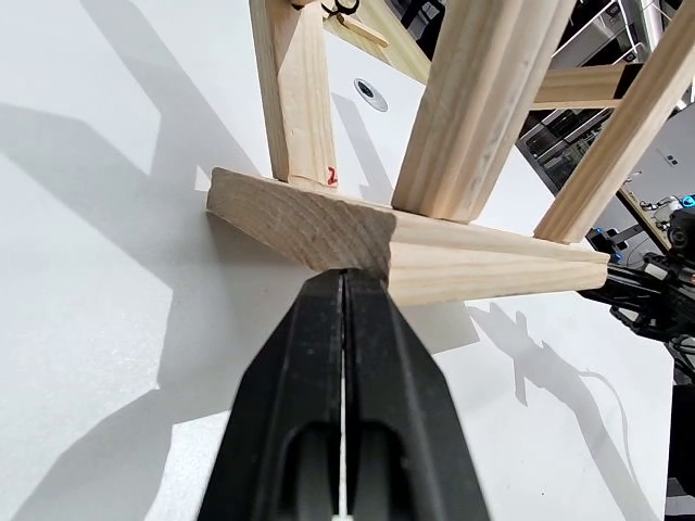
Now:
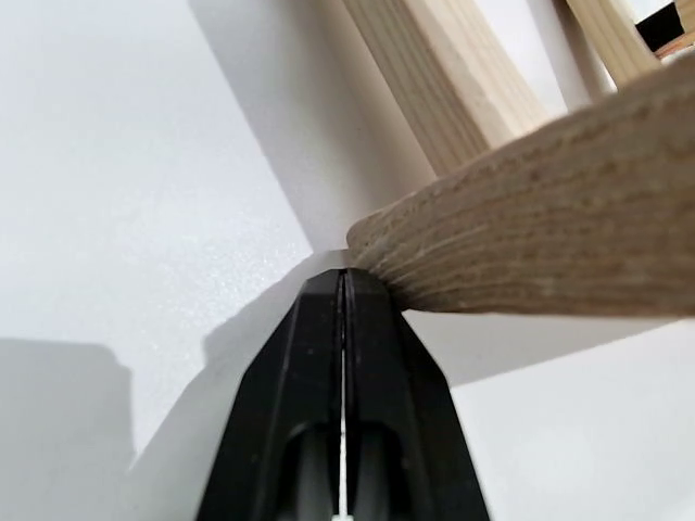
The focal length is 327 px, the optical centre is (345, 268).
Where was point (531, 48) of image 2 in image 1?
[348, 181]
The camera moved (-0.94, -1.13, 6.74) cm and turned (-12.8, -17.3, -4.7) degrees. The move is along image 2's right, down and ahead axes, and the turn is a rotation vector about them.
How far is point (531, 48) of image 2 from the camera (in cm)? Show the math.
Same point in image 1: (348, 181)
Lens distortion: small
Corrected for the turn = (348, 181) rotated by (12.8, 17.3, 4.7) degrees = (468, 93)
Disparity in x = 468 - 531 = -63 px
Pixels from centre = 468 - 345 = 123 px
Depth = (focal length * move right - pixels from centre * move ahead) / disparity = (327 * (-0.94) - 123 * 6.74) / (-63) = (-307.38 - 829.02) / (-63) = -1136.4 / (-63) = 18.0 cm
